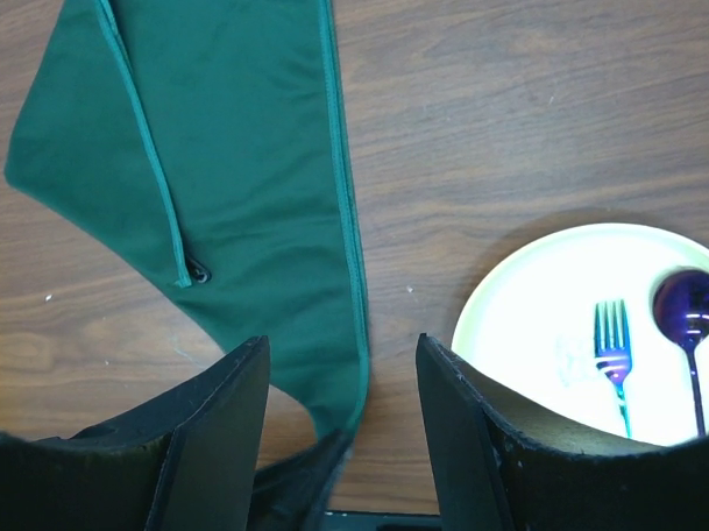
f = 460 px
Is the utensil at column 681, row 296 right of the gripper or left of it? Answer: right
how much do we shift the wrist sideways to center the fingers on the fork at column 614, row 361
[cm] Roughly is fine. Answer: 19 cm to the right
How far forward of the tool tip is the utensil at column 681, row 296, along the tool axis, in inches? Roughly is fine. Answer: 4 in
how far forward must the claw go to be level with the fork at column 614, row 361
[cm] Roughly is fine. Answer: 9 cm
